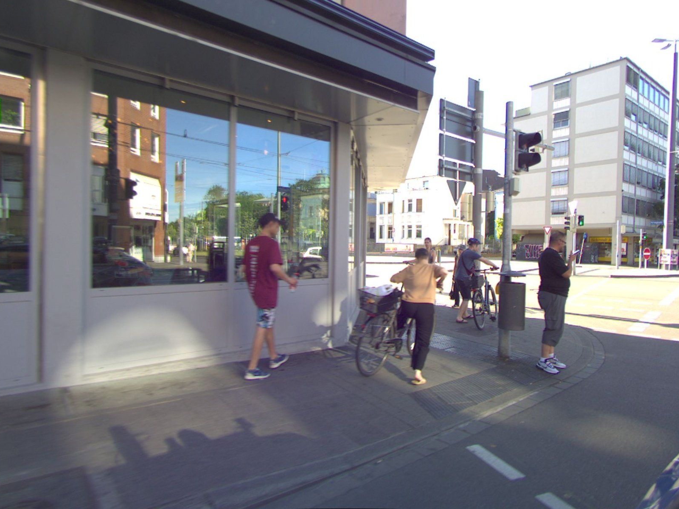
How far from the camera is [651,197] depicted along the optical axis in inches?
1757

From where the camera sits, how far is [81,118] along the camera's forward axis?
13.2 ft

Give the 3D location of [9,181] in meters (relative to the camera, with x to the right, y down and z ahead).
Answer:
(-7.63, -1.62, 9.92)

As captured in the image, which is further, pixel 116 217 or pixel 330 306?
pixel 116 217

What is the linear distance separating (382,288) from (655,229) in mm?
54208

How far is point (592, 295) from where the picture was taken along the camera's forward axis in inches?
525

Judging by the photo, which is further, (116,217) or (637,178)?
(637,178)

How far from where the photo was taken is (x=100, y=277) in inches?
312

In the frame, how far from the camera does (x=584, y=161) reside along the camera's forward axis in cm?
4303

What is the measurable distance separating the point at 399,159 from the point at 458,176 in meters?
4.44

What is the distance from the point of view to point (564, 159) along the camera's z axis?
44.6m

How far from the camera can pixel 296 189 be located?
68.6 metres

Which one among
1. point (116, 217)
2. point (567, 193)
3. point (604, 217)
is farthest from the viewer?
point (567, 193)

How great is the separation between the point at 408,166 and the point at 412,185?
52.2 metres

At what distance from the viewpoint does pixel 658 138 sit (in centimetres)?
4575

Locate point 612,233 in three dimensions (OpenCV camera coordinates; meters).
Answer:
(29.08, -2.11, 44.27)

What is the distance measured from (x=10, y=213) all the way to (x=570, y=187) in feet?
155

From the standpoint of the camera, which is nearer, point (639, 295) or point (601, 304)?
point (601, 304)

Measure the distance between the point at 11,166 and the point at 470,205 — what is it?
1216 cm

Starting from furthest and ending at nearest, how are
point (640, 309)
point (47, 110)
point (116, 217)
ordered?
1. point (116, 217)
2. point (640, 309)
3. point (47, 110)

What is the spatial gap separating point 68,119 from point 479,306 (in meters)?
6.83

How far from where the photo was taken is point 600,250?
147ft

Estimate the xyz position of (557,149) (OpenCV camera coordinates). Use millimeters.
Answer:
(23670, -11005, 45071)
